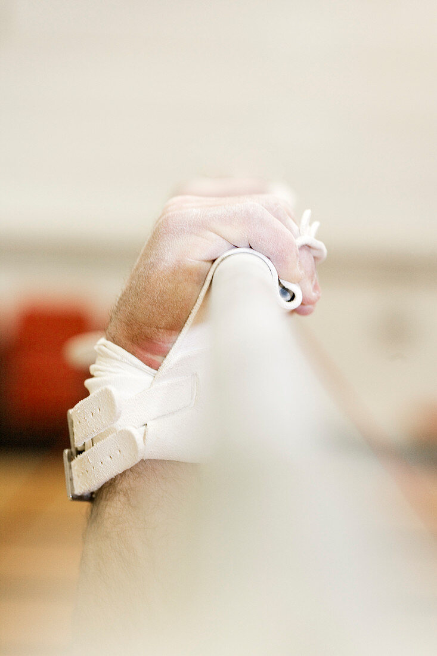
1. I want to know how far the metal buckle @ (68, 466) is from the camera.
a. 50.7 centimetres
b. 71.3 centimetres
a. 50.7 centimetres
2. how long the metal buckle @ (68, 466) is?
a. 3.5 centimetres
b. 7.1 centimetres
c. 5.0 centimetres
c. 5.0 centimetres
